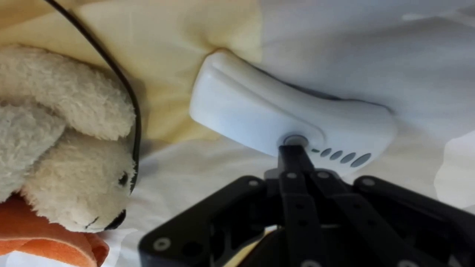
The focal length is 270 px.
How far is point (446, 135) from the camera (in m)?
0.191
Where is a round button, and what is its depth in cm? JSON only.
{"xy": [296, 139], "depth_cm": 16.0}
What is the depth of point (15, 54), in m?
0.132
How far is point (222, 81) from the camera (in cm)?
14.4
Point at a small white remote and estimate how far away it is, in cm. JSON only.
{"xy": [241, 100], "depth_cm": 14.8}
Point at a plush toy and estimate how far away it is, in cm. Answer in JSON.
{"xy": [74, 148], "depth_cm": 14.7}
